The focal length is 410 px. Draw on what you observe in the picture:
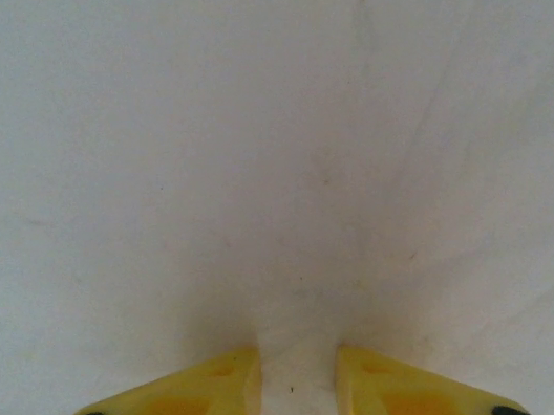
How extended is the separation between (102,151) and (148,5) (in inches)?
1.03

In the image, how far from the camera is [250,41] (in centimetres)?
6.9

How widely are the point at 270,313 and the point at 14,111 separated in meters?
0.06

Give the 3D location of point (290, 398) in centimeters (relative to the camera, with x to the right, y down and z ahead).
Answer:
(0.3, 4.3, 9.2)

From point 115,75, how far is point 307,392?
0.07 metres

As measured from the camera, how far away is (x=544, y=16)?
6.5cm

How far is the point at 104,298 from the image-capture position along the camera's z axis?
8.5cm

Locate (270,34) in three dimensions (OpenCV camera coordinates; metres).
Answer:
(-0.001, -0.029, 0.069)

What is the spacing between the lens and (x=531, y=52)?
67mm

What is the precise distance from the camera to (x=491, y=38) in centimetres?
6.7

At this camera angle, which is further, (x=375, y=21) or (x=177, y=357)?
(x=177, y=357)

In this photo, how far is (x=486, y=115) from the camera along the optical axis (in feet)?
0.23

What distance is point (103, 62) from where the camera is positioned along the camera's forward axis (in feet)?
0.23

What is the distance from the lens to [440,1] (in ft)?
0.22

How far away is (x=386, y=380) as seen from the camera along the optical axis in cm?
7.2

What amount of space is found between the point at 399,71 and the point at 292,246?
37 millimetres

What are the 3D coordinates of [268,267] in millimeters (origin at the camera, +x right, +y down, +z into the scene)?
(-2, 12, 81)

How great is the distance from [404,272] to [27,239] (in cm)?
7.4

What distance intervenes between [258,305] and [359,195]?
3.1cm

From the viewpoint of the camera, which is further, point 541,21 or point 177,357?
point 177,357
